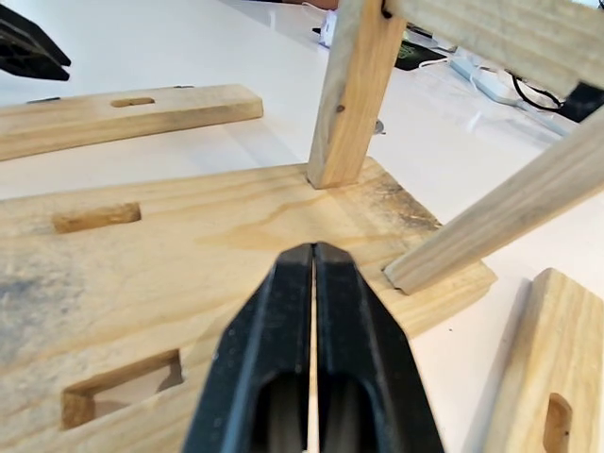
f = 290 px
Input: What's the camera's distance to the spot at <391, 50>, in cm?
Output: About 15.4 cm.
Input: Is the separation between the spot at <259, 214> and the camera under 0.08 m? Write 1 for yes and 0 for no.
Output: 0
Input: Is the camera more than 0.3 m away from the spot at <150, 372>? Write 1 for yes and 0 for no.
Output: 0
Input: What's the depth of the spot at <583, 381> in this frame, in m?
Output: About 0.136 m.
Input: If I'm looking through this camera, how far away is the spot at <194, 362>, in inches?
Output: About 4.2 in.
